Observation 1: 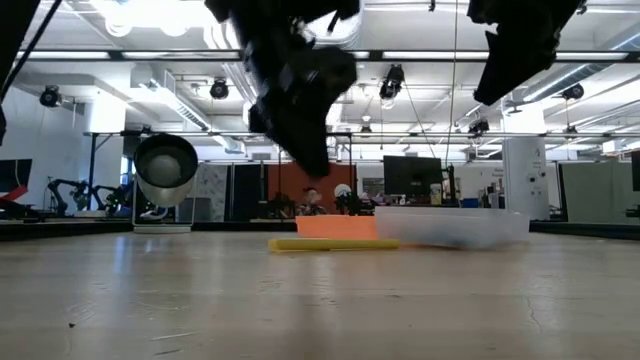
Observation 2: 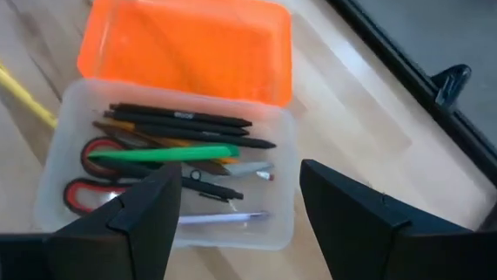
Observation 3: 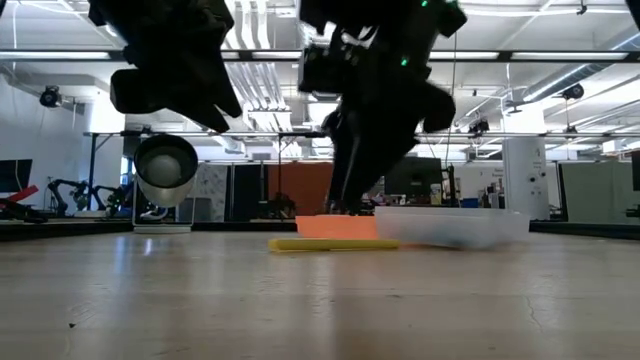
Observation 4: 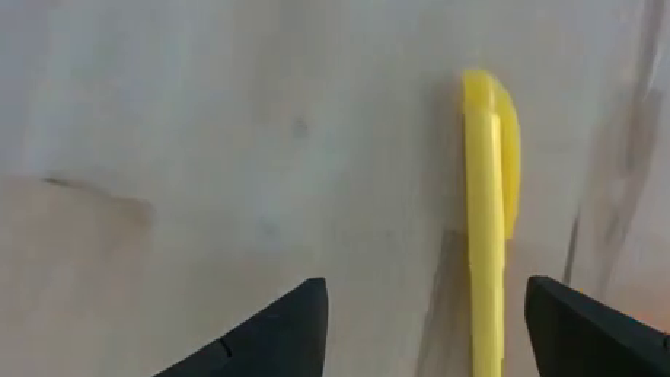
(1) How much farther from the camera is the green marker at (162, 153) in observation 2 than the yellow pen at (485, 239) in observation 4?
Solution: 4.8 inches
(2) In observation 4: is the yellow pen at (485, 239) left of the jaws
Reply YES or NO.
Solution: NO
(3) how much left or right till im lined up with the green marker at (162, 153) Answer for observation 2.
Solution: left 2.6 inches
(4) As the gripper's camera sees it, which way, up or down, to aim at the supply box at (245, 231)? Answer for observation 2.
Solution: down
